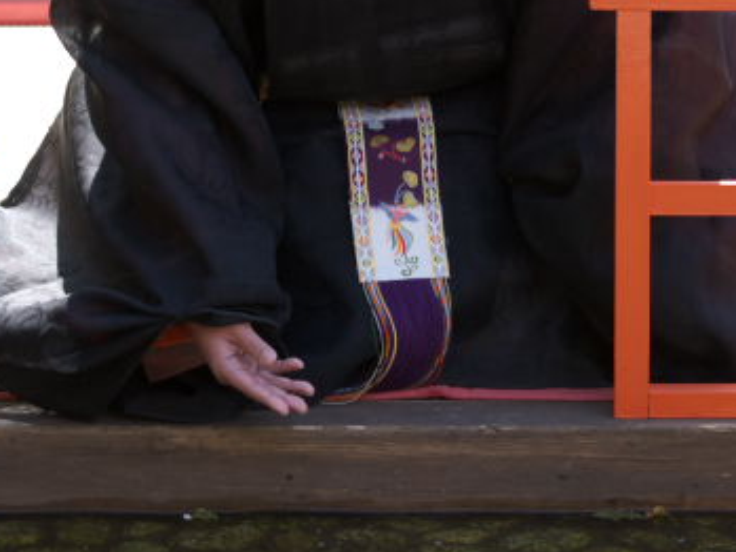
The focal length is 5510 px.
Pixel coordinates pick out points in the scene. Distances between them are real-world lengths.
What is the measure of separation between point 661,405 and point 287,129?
2.61ft

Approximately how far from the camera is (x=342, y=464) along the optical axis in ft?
26.9

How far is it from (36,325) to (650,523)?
95cm

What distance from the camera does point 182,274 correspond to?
26.3 ft

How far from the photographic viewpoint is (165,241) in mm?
8124

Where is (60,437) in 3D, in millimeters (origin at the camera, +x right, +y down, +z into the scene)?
(-457, 239, 8184)

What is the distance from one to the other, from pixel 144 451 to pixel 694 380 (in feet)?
2.78

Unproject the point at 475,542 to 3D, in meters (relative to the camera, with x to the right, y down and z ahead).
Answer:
(0.16, 0.39, 8.07)

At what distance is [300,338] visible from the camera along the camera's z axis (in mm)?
8348

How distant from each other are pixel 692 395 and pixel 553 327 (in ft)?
1.39

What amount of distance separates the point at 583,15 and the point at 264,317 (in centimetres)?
68

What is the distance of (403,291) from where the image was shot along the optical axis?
835cm

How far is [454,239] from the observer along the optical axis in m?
8.46

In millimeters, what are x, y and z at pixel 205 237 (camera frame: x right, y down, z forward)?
(-235, -56, 7983)

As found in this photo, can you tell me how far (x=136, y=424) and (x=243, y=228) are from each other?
345mm

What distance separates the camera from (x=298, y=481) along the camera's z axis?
821cm

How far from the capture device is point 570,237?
829 centimetres

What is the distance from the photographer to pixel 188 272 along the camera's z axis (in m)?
8.03
